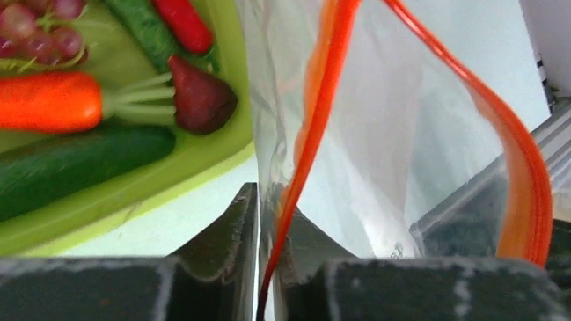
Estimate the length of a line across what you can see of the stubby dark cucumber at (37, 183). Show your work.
Physical span ≈ 4.1 cm
Edges: (23, 146), (45, 205)
Span in pixels = √((45 - 23)² + (205 - 146)²) = 63 px
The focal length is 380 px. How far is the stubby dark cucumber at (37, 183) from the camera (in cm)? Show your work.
Distance from the camera = focal length · physical span / span in pixels = 380 · 4.1 / 63 = 24.7 cm
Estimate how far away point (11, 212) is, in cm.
24.1
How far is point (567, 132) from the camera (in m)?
0.55
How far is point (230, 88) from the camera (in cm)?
29.6
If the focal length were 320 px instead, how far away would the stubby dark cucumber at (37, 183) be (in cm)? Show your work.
Distance from the camera = focal length · physical span / span in pixels = 320 · 4.1 / 63 = 20.8 cm
